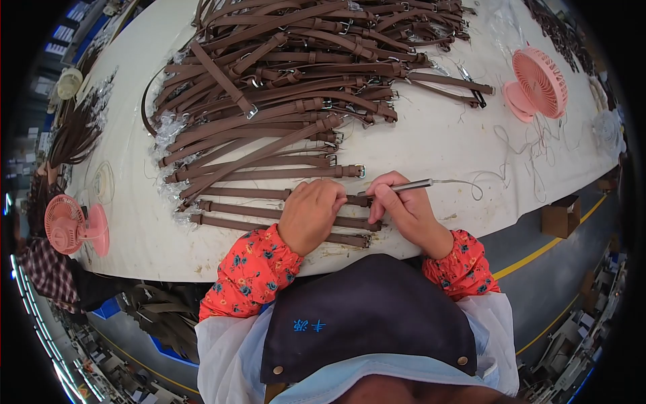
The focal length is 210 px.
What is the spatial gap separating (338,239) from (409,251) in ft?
0.417

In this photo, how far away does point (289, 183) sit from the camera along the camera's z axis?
0.337 m

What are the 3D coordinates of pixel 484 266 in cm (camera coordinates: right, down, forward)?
(28.2, 10.5, 25.3)

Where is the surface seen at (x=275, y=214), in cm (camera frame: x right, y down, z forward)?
(-7.4, 1.7, 34.6)

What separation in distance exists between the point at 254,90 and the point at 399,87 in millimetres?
253

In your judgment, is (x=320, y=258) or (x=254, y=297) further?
(x=320, y=258)

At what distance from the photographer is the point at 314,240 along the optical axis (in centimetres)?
28.5

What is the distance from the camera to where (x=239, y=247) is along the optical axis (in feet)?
0.964

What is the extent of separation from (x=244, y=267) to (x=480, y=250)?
37.1 centimetres

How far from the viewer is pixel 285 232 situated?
11.42 inches

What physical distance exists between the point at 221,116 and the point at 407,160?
329 mm

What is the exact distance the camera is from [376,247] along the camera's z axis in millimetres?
331

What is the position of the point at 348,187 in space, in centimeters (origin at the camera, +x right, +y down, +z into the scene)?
(4.7, -2.8, 32.7)

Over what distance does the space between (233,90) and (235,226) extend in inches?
9.15

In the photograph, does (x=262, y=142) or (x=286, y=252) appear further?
(x=262, y=142)

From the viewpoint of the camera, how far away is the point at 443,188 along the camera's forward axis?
312mm

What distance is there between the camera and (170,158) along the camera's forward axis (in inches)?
12.74

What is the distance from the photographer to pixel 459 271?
0.249m

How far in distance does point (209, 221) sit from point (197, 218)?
0.027 meters

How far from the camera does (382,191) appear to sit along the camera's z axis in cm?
24.7
